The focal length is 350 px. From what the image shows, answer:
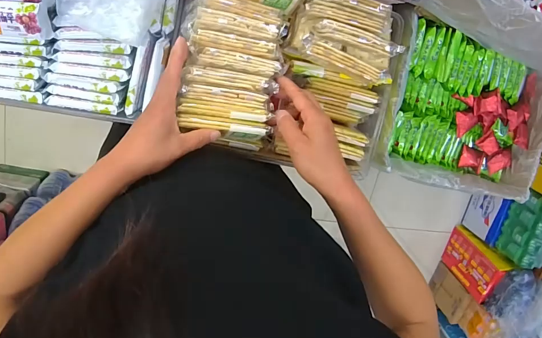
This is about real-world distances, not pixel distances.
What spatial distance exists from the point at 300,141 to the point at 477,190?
43.0cm

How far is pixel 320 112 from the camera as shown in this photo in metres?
0.383

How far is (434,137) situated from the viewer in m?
0.627

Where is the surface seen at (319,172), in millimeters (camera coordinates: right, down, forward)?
(52, 4, 370)

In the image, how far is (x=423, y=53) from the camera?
1.583ft

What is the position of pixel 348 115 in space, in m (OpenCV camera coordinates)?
(0.111, -0.075, 0.482)

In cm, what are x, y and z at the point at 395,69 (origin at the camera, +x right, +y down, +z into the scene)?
(18.4, -14.0, 46.9)

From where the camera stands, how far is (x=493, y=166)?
67.4 cm

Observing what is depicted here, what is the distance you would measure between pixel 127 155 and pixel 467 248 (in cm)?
180.9

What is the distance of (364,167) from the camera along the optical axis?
507 mm

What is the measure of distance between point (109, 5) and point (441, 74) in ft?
1.573

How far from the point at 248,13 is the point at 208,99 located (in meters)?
0.111

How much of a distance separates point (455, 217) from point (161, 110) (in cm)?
181.1

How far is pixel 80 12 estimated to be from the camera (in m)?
0.338

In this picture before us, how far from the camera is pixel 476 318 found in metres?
1.447

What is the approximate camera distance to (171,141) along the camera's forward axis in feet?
1.180

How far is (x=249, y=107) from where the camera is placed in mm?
400

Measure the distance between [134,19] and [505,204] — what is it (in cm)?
178.3
